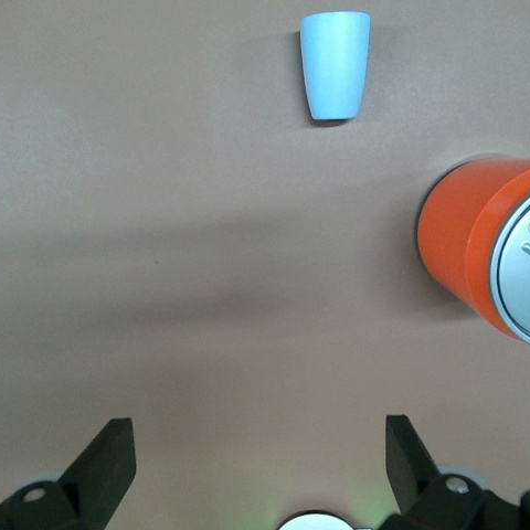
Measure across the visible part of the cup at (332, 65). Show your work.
Physical size ≈ 7.1 cm
Edge pixels: (303, 65), (366, 65)
Size in the image = 366 - 303 = 63 px
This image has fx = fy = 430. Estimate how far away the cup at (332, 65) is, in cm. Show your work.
Depth = focal length · physical size / size in the image = 430 · 7.1 / 63 = 48.5 cm
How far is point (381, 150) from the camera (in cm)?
54.4
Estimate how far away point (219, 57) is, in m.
0.521
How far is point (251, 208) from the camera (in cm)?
56.6
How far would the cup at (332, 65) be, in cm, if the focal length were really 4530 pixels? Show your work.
Depth = focal length · physical size / size in the image = 4530 · 7.1 / 63 = 510.5 cm
